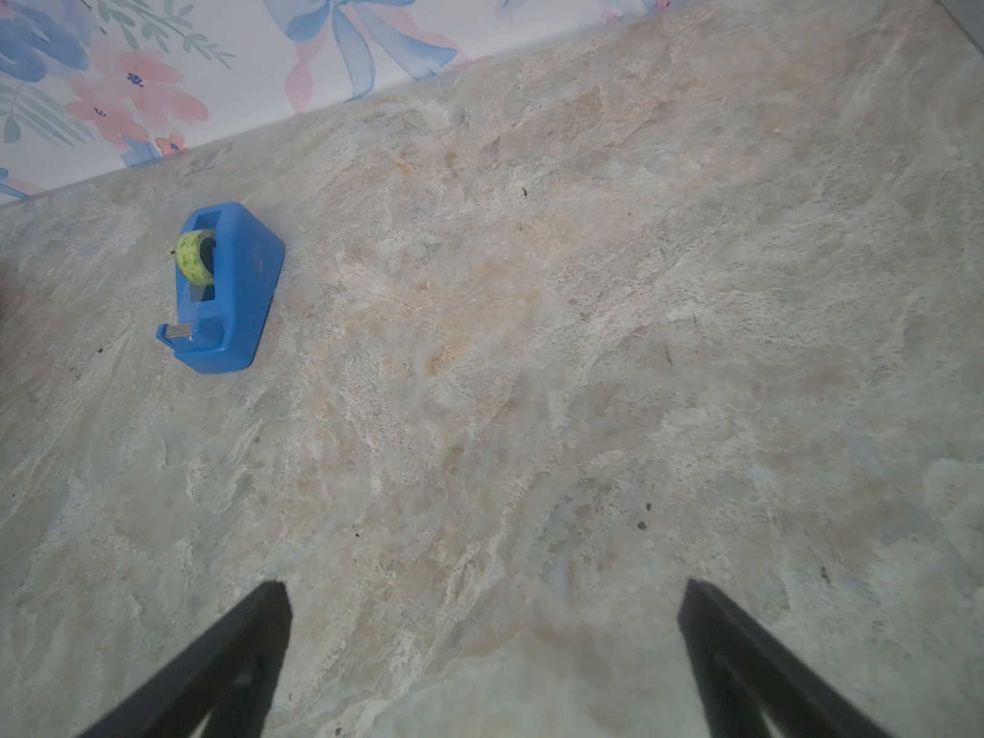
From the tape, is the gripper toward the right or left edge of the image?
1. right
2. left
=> 1. right
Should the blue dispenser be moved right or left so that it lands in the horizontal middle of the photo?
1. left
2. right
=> 2. right
